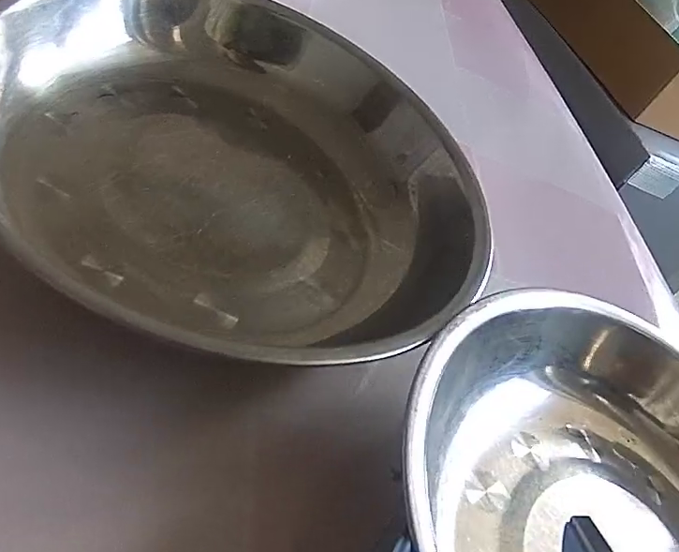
[request] what is distance of the point at (272, 327) to the camera
Use cm. Roughly is fine.
[reply] 21
[request] If I'm looking through this camera, how far away is the point at (159, 113), in cm? Roughly is fine.
[reply] 26
[request] Work out how far the point at (321, 166) is from the camera's viewpoint. Use cm. Roughly is fine.
[reply] 28
[request] Is the gap between the camera and the point at (39, 456) smaller than 7 centimetres? Yes or no?
[reply] No.
[request] Between the point at (469, 335) and the point at (86, 78), which is further from where the shot was taken?
[reply] point at (86, 78)
